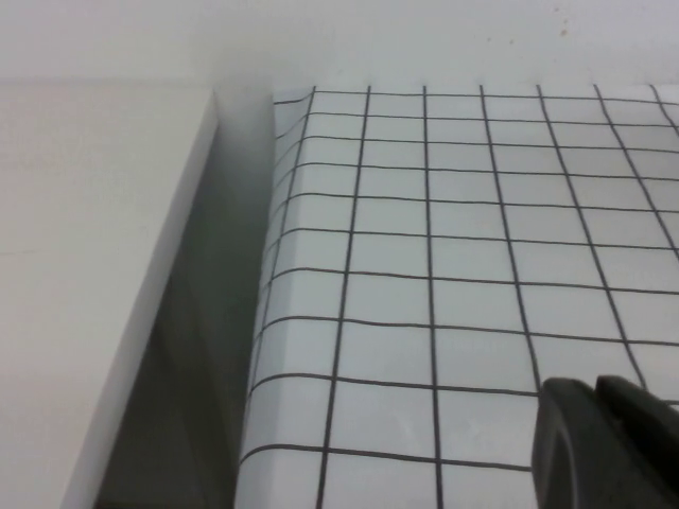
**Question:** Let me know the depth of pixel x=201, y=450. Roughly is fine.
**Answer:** 69 centimeters.

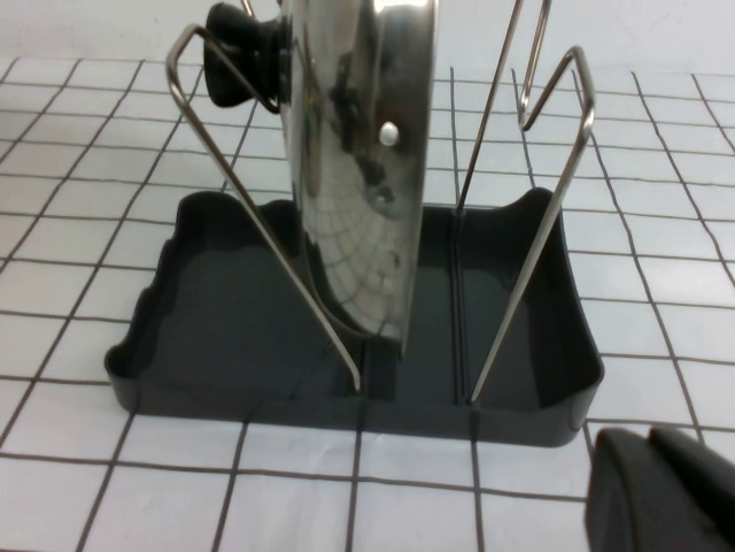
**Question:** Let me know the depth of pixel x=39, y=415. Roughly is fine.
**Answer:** 34 centimeters.

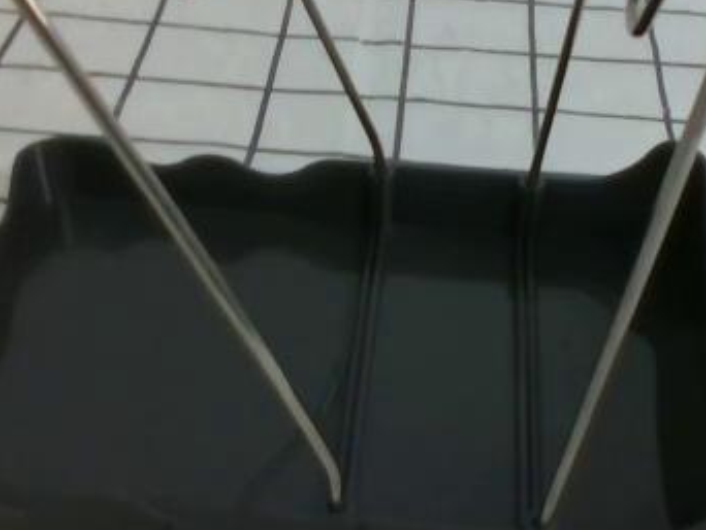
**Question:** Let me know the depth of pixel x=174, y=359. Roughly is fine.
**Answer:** 41 centimeters.

